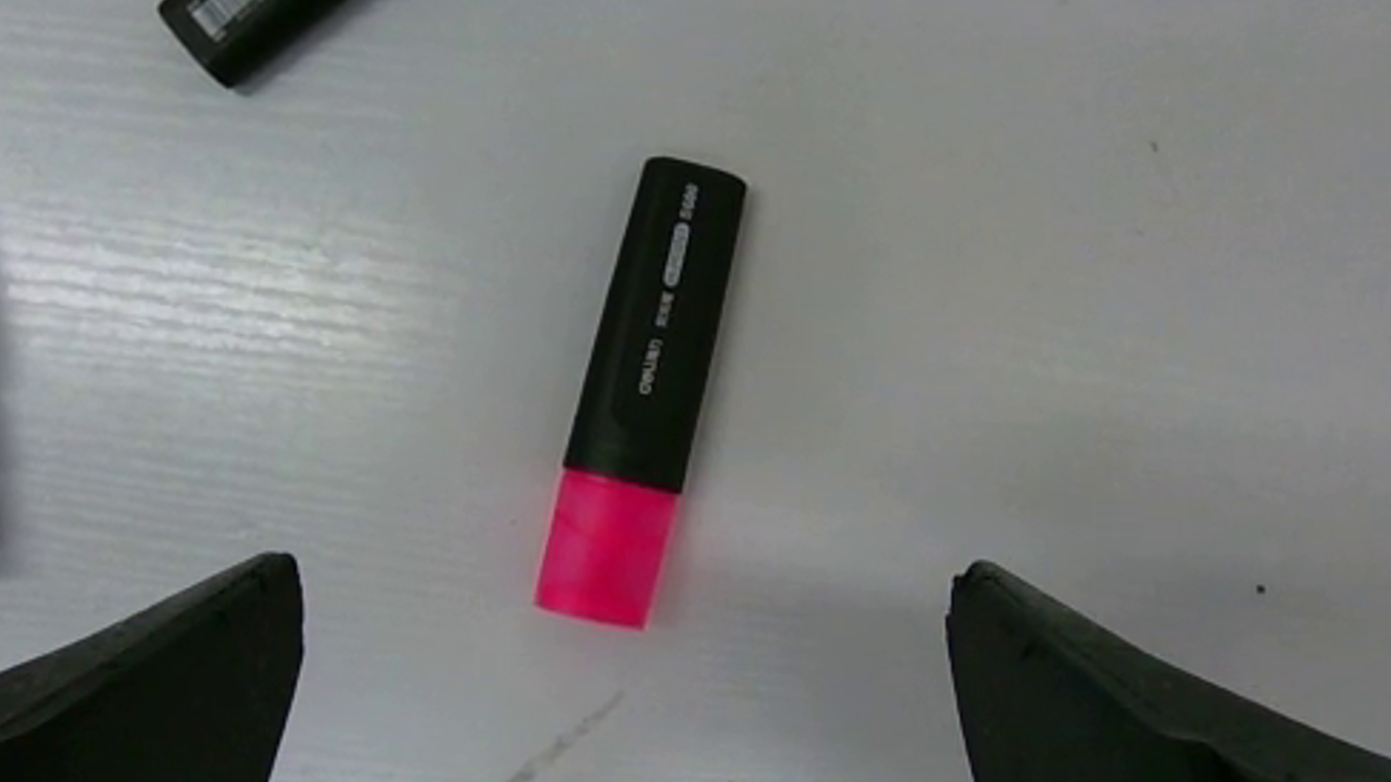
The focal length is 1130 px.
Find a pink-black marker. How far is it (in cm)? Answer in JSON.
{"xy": [661, 321], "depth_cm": 24.7}
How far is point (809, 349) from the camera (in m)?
0.26
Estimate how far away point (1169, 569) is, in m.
0.27
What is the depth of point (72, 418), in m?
0.26
